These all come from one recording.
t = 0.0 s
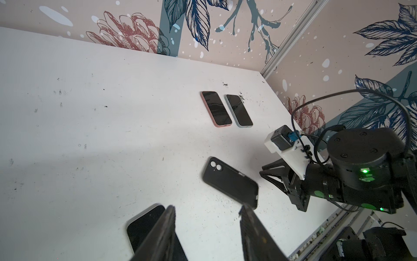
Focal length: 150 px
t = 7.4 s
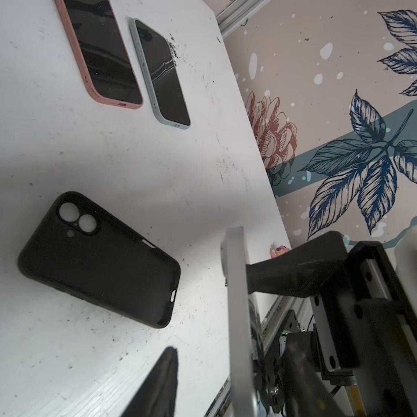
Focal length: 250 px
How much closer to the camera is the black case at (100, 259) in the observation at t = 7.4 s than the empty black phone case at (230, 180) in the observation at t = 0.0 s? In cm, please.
16.3cm

